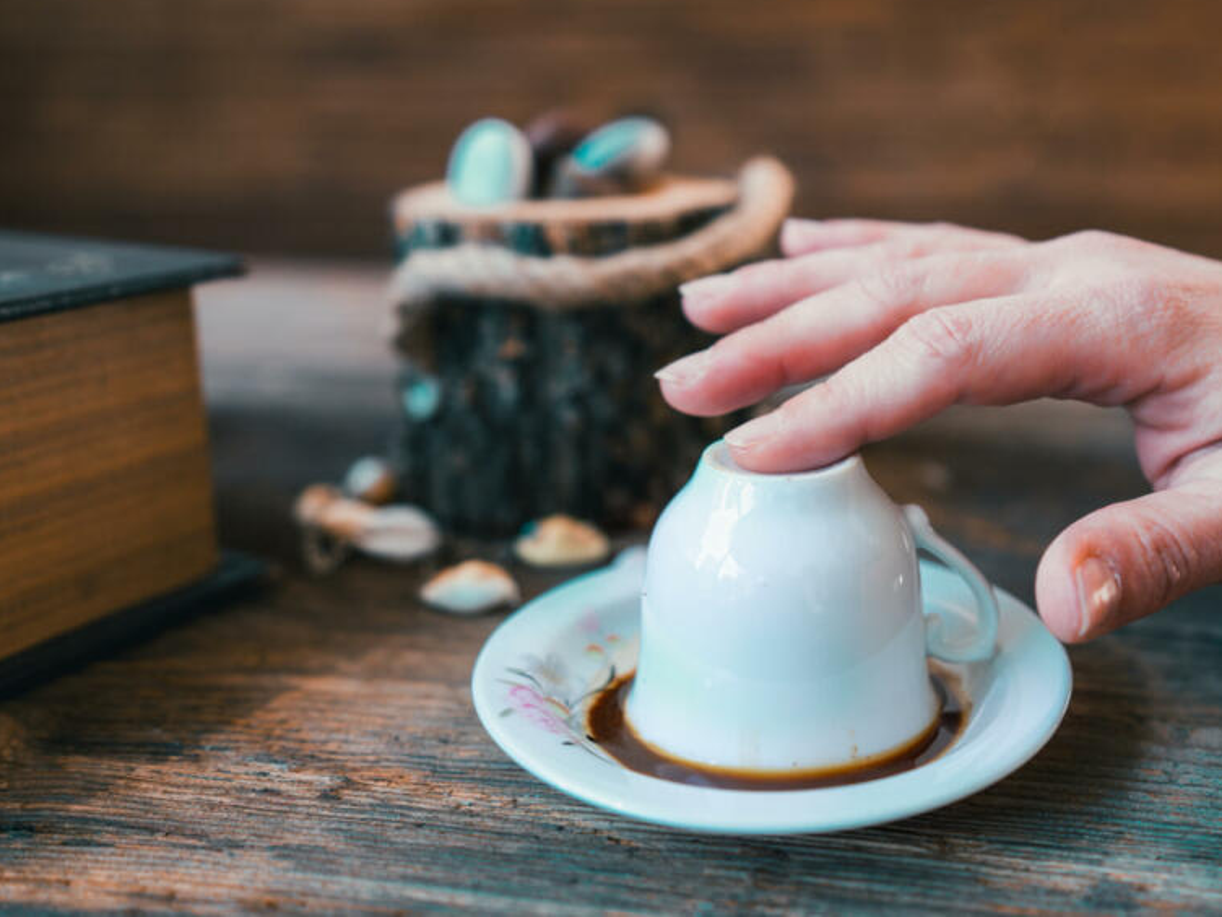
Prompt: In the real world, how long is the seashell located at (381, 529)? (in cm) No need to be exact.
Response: 3

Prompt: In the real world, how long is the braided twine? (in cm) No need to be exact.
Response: 11

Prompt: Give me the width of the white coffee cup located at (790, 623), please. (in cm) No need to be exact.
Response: 6

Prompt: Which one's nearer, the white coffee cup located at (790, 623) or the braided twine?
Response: white coffee cup

